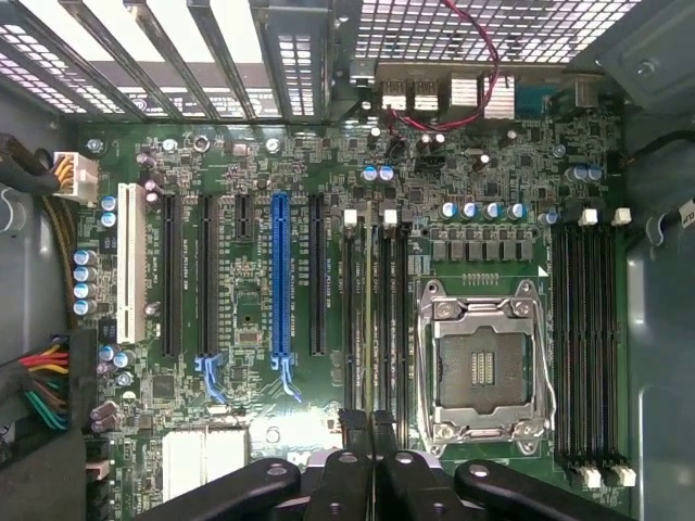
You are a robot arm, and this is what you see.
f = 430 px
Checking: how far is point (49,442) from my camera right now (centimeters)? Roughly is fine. around 19 centimeters
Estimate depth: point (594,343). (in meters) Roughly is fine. around 0.25 meters
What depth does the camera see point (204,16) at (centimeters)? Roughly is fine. around 15 centimeters
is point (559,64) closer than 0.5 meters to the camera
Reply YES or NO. YES
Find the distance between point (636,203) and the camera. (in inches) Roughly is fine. around 10 inches
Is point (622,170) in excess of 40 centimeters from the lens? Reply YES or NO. NO
